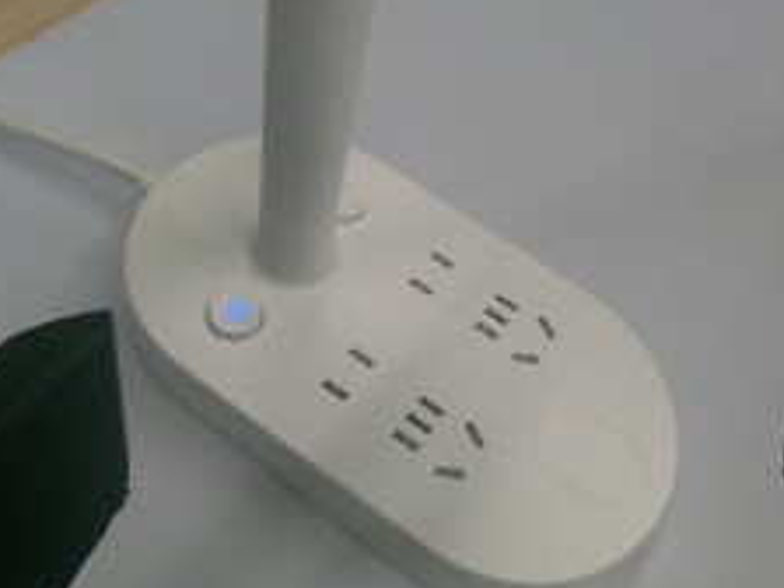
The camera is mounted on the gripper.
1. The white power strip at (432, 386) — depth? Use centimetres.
That's 21.6 centimetres.
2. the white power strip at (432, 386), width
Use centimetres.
I'd put it at 9.9 centimetres.
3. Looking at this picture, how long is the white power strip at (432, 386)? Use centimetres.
About 17.3 centimetres.
